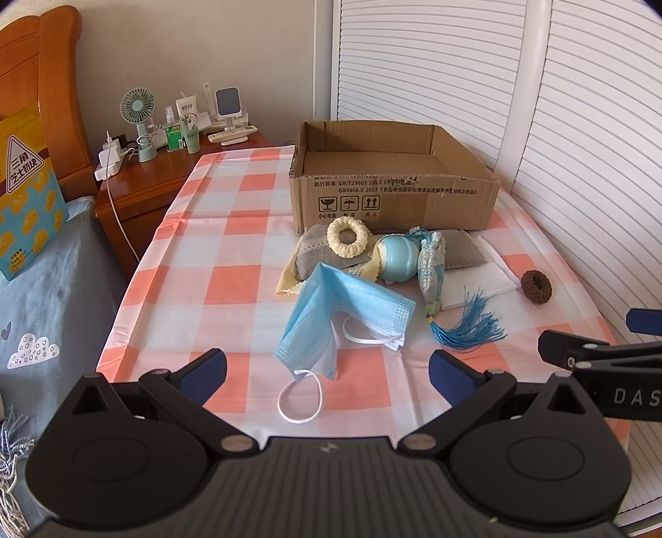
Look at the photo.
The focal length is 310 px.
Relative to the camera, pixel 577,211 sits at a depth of 15.7 inches.
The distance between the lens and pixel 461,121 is 23.9 inches.
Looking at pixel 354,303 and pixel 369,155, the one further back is pixel 369,155.
